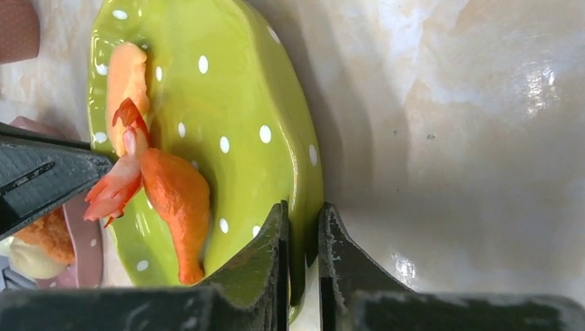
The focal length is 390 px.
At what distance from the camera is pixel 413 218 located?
0.13 m

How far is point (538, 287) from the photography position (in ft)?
0.35

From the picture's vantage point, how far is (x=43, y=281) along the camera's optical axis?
1.389 feet

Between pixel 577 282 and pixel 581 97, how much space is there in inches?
1.93

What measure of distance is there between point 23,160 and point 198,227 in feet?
0.46

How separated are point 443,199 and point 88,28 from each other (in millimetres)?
277

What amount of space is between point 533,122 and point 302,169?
0.07 m

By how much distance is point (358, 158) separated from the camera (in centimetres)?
14.3

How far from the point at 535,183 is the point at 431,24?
2.17 inches

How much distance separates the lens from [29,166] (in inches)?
9.70

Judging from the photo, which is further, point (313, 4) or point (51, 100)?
point (51, 100)

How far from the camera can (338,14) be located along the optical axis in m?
0.14

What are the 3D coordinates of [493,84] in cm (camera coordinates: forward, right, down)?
(10.5, 5.6, -2.3)

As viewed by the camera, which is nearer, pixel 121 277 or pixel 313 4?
pixel 313 4

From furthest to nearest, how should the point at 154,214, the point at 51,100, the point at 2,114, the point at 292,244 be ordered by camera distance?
the point at 2,114
the point at 51,100
the point at 154,214
the point at 292,244

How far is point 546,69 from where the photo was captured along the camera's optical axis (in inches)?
3.76

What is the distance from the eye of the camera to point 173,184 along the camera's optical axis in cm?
17.8

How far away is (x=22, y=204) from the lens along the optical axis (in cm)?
25.0

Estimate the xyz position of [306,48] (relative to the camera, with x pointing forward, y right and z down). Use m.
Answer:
(0.151, 0.005, -0.045)

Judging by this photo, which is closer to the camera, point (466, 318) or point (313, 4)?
point (466, 318)

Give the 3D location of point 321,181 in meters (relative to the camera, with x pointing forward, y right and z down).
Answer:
(0.139, 0.010, 0.006)

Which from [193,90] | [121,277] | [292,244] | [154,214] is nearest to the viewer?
[292,244]

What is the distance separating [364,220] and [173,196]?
8.5 centimetres
